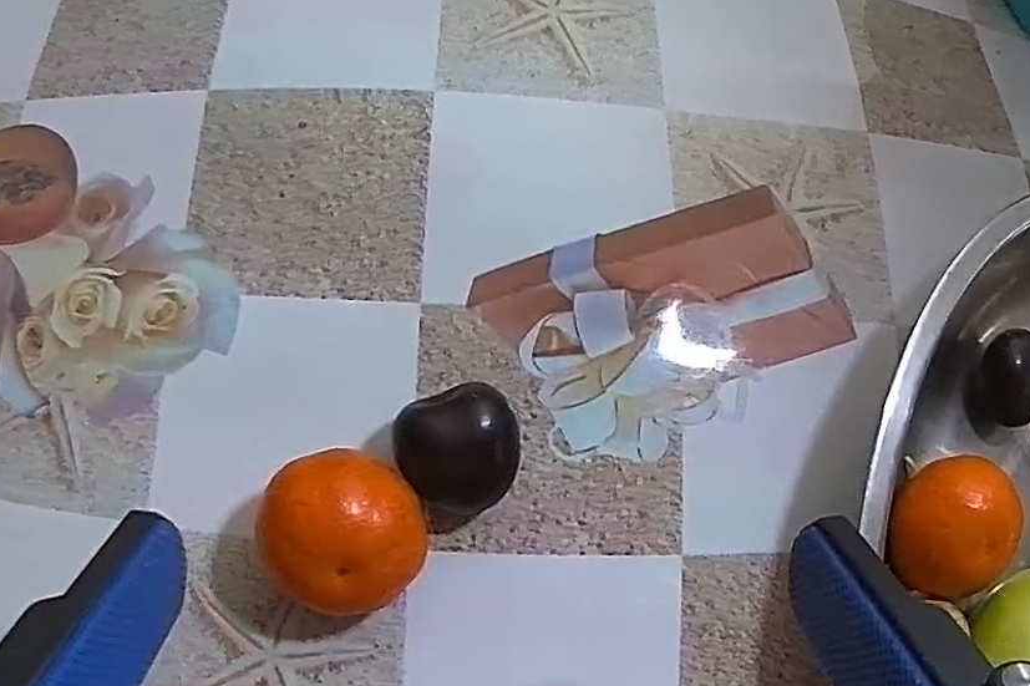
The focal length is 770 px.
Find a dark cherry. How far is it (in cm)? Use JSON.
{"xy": [456, 446], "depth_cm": 15.8}
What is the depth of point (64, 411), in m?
0.178
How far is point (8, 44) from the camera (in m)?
0.212
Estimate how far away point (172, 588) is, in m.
0.106
